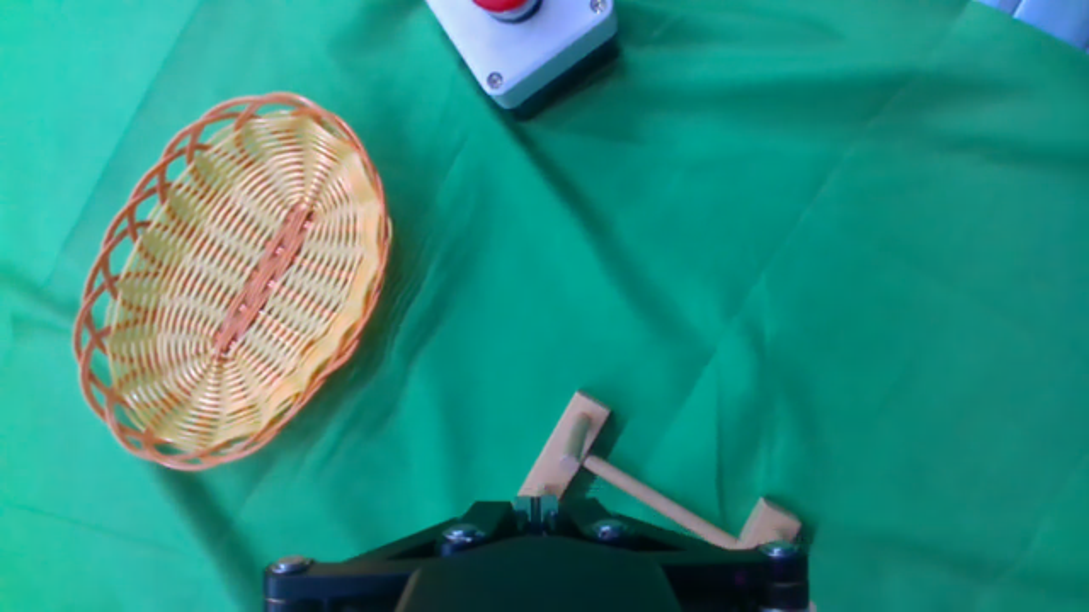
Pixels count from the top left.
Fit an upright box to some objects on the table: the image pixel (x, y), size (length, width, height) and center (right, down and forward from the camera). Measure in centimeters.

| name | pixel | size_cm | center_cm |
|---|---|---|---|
| wicker basket | [245, 266] | [22.1, 14.6, 3.6] | [-17.4, -0.9, 43.3] |

